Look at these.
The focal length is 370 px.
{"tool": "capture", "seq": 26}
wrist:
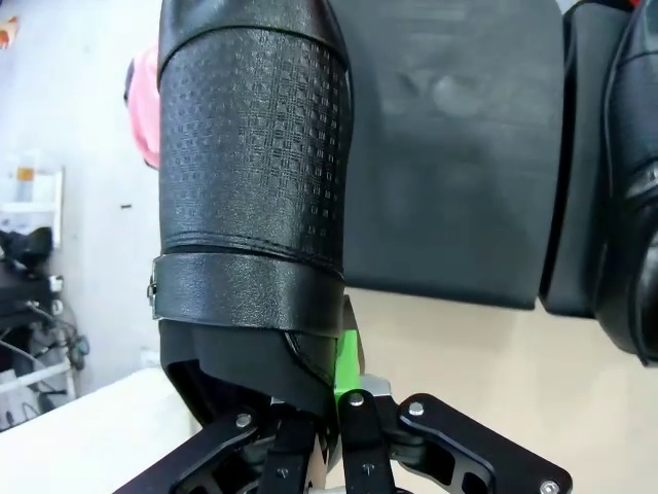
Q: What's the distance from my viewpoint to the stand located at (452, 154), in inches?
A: 10.4 inches
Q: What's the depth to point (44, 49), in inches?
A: 76.3 inches
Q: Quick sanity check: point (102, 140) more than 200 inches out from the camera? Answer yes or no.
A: No
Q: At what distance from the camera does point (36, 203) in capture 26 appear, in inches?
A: 68.7 inches
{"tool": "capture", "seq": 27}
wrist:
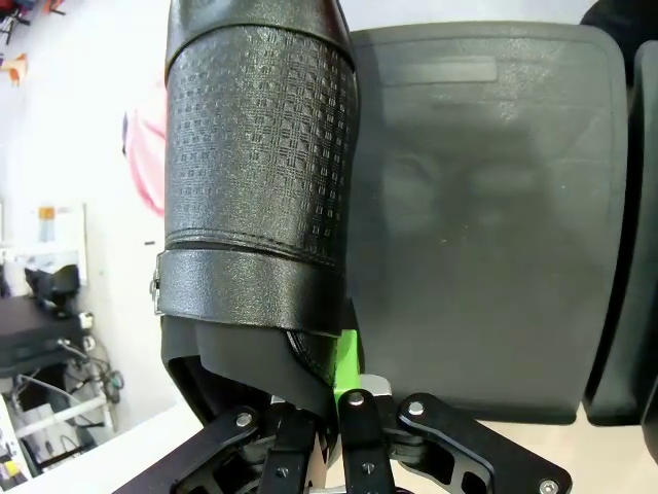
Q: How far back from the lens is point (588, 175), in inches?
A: 6.4 inches
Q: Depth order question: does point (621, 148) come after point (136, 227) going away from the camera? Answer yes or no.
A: No
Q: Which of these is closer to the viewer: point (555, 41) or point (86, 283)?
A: Point (555, 41)
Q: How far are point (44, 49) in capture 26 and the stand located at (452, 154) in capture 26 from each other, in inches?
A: 126.1 inches
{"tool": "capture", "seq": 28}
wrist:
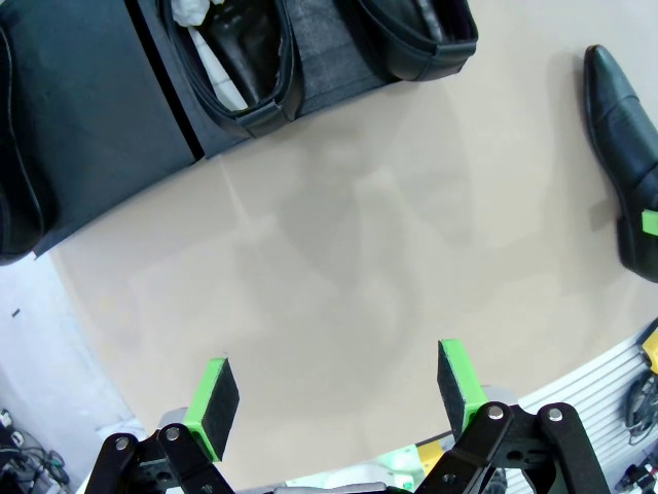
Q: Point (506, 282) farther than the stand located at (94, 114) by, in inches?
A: 4.6 inches
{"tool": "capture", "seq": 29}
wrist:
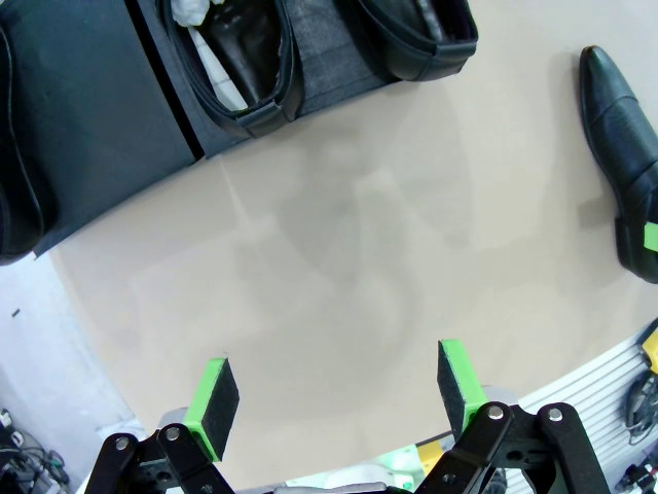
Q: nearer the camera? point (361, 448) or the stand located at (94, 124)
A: The stand located at (94, 124)
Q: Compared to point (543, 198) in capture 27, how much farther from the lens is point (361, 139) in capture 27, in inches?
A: 1.1 inches
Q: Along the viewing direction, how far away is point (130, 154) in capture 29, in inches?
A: 10.8 inches
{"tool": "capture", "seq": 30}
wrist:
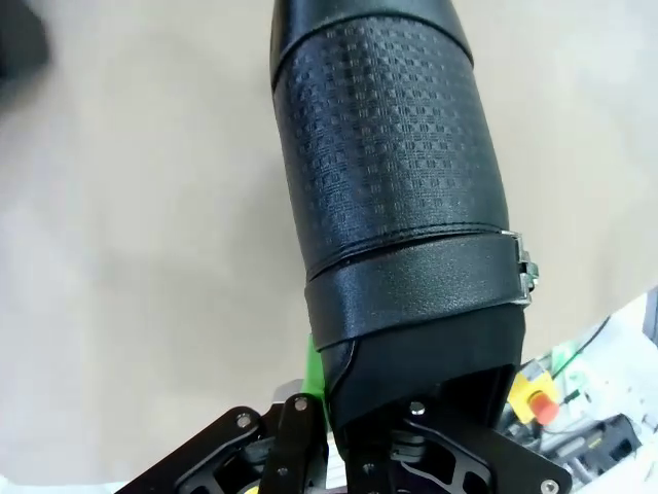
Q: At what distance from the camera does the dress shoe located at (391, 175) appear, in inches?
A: 3.9 inches
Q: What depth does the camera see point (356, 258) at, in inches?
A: 3.9 inches
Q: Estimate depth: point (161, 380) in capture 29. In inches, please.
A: 15.7 inches
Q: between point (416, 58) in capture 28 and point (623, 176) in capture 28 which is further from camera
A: Point (623, 176) in capture 28
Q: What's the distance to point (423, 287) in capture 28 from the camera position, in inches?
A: 14.7 inches
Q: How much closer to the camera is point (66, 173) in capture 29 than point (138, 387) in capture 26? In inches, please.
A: 46.6 inches
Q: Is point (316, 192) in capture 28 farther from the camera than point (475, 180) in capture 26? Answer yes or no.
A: Yes
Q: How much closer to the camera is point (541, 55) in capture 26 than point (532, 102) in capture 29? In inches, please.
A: 4.6 inches
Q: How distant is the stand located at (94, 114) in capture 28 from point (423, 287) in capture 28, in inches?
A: 13.8 inches
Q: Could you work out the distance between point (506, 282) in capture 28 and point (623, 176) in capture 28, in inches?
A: 7.1 inches
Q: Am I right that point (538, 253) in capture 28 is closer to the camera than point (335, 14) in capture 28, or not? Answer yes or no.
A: No
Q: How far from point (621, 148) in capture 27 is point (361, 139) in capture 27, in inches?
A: 5.8 inches
